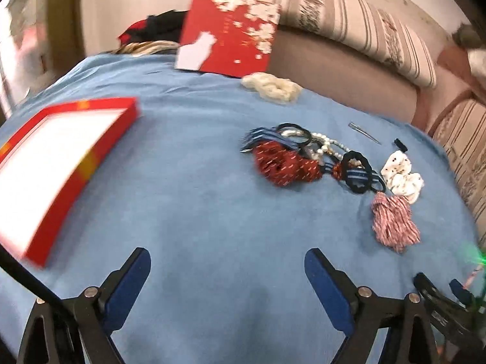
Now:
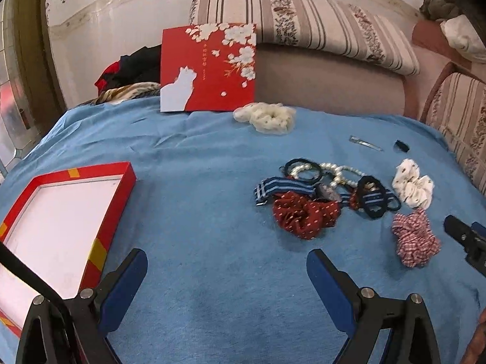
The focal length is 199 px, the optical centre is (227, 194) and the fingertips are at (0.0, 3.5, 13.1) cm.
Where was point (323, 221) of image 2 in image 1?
[299, 172]
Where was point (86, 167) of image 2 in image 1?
[95, 100]
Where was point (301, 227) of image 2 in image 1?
[277, 172]
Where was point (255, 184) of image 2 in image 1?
[245, 133]
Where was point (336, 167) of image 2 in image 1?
[326, 138]
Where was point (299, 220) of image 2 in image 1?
[276, 166]
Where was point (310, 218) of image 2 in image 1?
[286, 163]
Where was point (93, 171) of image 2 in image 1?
[101, 104]
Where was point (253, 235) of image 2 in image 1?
[232, 174]
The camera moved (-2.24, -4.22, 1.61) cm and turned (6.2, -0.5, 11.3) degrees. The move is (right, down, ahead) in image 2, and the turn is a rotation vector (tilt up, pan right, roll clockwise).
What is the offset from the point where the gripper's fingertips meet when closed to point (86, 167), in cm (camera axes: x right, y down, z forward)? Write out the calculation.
Match in image 1: (95, 100)
Lens distortion: too large to triangulate
Depth by eye ~ 25.6 cm
Right of the camera ~ -22.6 cm
Down from the camera ~ -4.3 cm
From the fingertips = (right, down, depth) - fingertips = (-22.6, -4.3, 25.6) - (0.0, 3.5, 13.1) = (-22.6, -7.8, 12.5) cm
Would the fingertips close on that exact spot? no
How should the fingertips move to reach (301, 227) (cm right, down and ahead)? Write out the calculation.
Match in image 1: (277, 172)
Lens distortion: too large to triangulate
Depth by eye ~ 18.2 cm
Right of the camera ~ 7.2 cm
Down from the camera ~ 3.2 cm
From the fingertips = (right, down, depth) - fingertips = (7.2, 3.2, 18.2) - (0.0, 3.5, 13.1) = (7.2, -0.3, 5.1) cm
Would the fingertips close on that exact spot? no
